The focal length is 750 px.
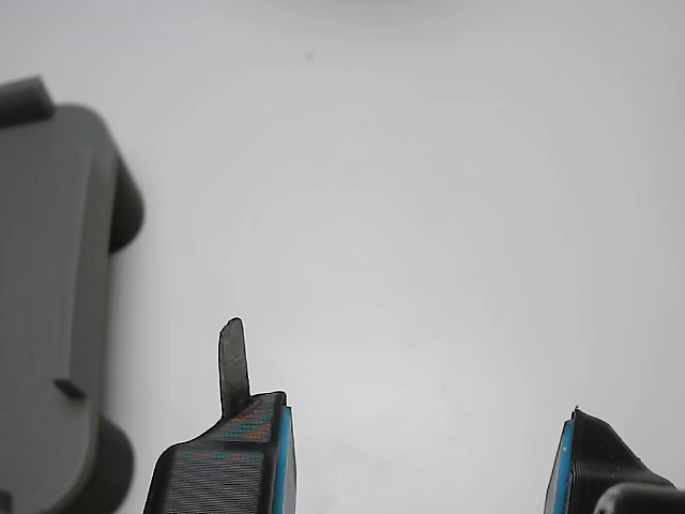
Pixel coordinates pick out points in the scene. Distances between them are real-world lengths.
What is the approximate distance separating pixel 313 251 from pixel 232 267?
0.035 m

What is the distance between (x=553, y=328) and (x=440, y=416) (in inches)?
2.36

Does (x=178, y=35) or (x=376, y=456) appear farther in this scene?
(x=178, y=35)

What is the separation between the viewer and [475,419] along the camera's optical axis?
280 mm

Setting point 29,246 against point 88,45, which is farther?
point 88,45

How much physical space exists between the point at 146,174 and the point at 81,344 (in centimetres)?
12.2

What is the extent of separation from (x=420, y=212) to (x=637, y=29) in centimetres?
17.8

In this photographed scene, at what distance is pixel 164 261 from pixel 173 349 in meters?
0.041

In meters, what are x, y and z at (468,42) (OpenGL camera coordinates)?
(0.058, 0.120, -0.361)

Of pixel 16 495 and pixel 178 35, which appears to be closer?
pixel 16 495

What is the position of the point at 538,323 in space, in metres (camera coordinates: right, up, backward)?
(0.075, -0.020, -0.295)

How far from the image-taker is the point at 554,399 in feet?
0.923

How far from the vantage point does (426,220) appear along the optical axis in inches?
12.50

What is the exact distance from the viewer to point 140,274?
0.312 m

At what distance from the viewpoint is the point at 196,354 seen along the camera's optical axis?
0.295 meters

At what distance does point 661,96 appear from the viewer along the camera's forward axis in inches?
13.57

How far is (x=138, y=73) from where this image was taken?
0.362 m

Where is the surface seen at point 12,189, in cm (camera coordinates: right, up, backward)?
(-14.1, 3.5, -27.0)

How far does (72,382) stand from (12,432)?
0.121ft

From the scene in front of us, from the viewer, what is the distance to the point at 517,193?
0.322 metres

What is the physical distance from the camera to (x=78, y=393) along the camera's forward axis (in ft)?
0.752
